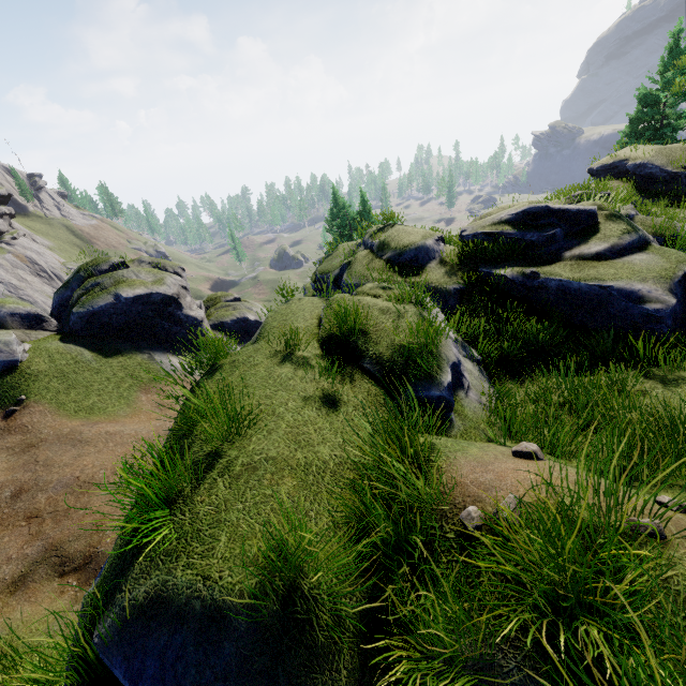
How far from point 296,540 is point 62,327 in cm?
1833

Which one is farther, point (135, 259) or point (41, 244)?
point (41, 244)

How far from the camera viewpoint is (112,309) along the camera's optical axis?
15820 mm

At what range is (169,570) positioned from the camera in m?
2.71

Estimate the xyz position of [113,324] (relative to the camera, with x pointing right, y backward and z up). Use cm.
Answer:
(-1078, -1608, 88)

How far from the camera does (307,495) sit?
3.48 m

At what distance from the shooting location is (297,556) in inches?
115

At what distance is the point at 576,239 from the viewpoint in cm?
912

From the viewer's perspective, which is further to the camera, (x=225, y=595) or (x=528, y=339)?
(x=528, y=339)

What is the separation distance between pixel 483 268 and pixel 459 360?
16.1ft

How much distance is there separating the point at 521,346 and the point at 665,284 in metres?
2.98

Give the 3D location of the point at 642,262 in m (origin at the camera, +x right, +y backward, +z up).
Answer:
(6.94, -7.95, 1.87)

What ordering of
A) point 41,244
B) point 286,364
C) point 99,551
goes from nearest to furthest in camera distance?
1. point 286,364
2. point 99,551
3. point 41,244

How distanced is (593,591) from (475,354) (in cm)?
668

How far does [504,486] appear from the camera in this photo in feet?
10.2

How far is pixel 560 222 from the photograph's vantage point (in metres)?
9.66

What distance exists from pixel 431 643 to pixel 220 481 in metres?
2.30

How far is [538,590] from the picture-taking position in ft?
7.16

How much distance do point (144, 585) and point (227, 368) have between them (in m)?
3.47

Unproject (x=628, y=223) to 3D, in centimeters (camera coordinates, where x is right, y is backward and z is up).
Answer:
(748, -898, 313)

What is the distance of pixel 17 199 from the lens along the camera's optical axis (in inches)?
2601

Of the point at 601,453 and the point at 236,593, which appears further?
the point at 601,453

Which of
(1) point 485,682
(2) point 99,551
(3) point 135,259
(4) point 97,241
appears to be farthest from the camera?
(4) point 97,241
